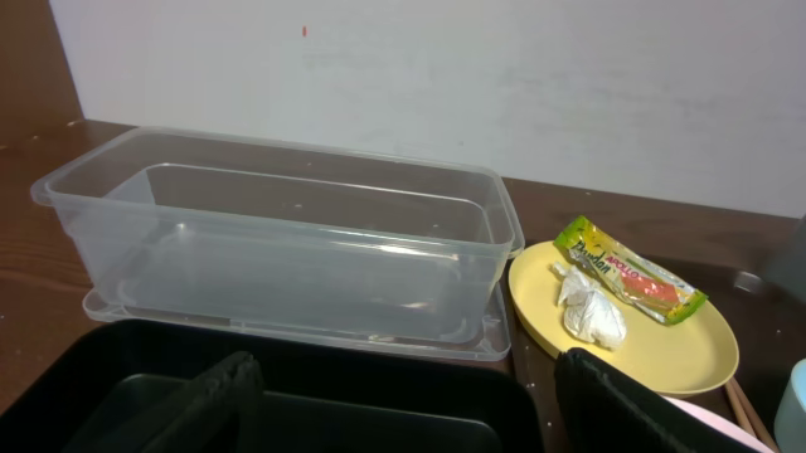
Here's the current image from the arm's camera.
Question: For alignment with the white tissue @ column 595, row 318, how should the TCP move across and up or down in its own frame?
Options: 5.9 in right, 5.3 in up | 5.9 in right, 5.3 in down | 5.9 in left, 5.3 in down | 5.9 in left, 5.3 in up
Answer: 5.9 in right, 5.3 in down

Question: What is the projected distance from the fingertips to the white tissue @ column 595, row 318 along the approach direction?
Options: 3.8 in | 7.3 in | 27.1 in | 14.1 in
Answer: 7.3 in

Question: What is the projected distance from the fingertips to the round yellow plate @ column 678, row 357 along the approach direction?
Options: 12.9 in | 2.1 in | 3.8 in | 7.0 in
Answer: 7.0 in

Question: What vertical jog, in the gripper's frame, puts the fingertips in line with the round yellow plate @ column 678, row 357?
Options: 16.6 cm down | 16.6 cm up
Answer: 16.6 cm down

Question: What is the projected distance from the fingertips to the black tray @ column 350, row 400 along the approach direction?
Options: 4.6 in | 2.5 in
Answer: 4.6 in

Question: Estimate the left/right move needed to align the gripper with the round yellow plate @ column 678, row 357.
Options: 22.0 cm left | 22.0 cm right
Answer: 22.0 cm right

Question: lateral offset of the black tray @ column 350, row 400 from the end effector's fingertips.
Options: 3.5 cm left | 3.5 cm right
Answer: 3.5 cm left

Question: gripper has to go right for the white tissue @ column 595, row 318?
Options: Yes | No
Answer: Yes

